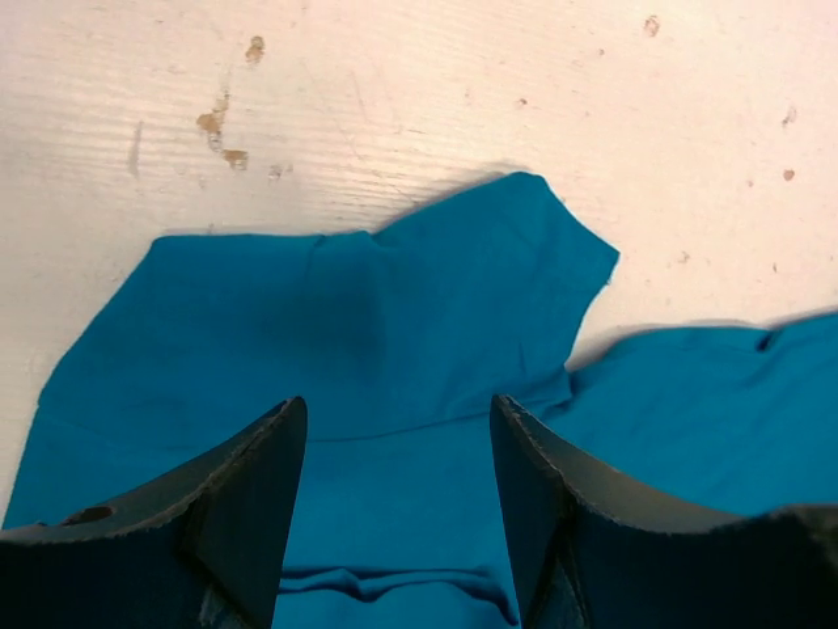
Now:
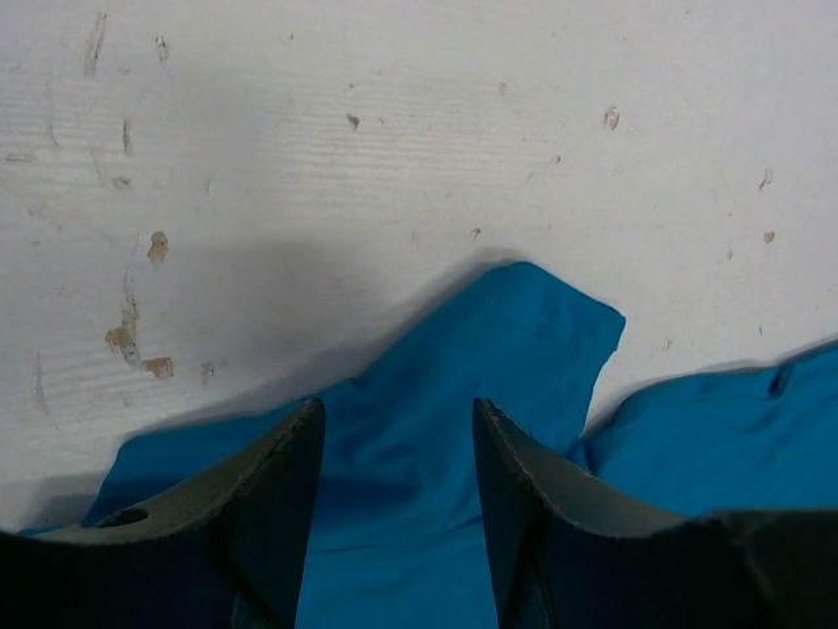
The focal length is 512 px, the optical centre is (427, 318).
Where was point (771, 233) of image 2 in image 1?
[790, 173]
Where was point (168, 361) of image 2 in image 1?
[244, 155]
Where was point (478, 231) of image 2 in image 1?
[524, 102]
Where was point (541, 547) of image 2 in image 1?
on the gripper
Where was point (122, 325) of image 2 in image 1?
[213, 112]
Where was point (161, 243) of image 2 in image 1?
[259, 47]
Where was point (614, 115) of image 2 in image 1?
[655, 24]
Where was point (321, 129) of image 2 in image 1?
out of view
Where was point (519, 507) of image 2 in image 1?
on the gripper
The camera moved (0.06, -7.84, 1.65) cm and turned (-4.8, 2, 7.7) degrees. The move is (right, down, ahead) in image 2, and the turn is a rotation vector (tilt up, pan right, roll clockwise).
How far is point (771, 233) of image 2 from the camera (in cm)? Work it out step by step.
In image 1: (790, 173)
Lens distortion: small
With the camera's turn undone = (790, 173) rotated by (4.8, -2, -7.7) degrees = (749, 82)
Parallax in y = 82 - 233 = -151 px
Pixels from centre = 82 - 318 = -236 px
Depth = (focal length * move down - pixels from centre * move ahead) / parallax = (512 * (-7.84) - (-236) * 1.65) / (-151) = (-4014.08 - (-389.4)) / (-151) = -3624.68 / (-151) = 24.0 cm
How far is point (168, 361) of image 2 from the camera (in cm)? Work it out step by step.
In image 1: (244, 155)
Lens distortion: small
With the camera's turn undone = (244, 155) rotated by (4.8, -2, -7.7) degrees = (194, 133)
Parallax in y = 133 - 361 = -228 px
Pixels from centre = 133 - 318 = -185 px
Depth = (focal length * move down - pixels from centre * move ahead) / parallax = (512 * (-7.84) - (-185) * 1.65) / (-228) = (-4014.08 - (-305.25)) / (-228) = -3708.83 / (-228) = 16.3 cm
